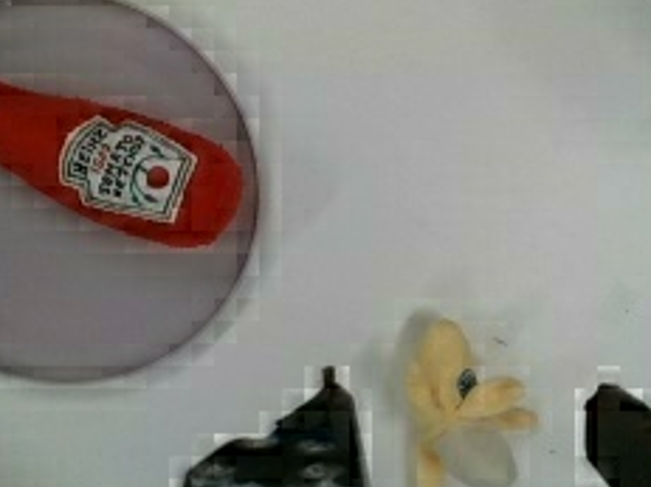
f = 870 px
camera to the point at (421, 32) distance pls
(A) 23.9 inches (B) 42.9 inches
A
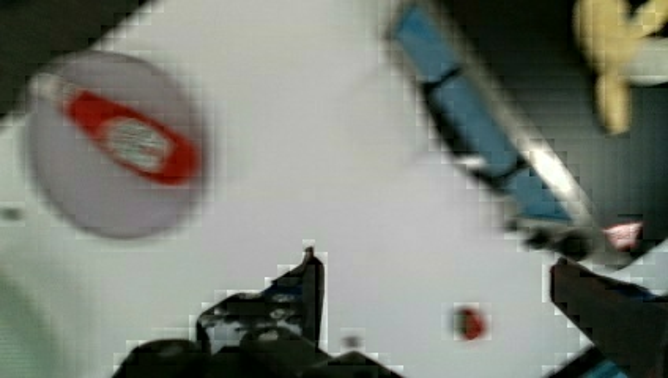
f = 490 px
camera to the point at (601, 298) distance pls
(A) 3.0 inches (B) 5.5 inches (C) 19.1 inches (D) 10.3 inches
B
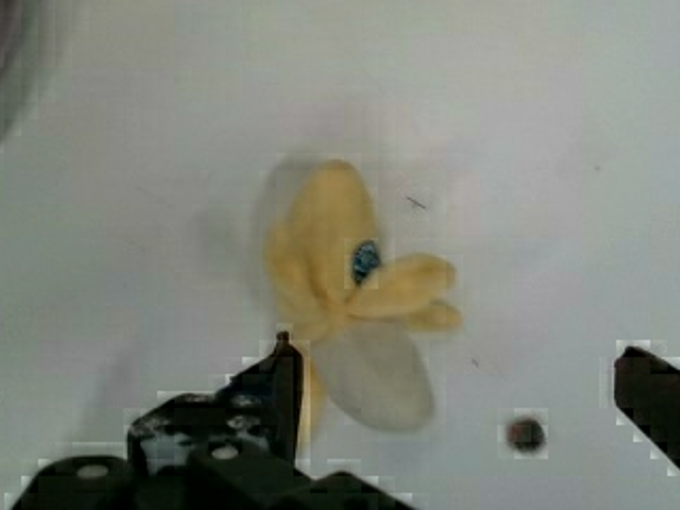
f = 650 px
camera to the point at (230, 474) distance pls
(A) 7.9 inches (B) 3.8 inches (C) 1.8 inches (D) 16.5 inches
B
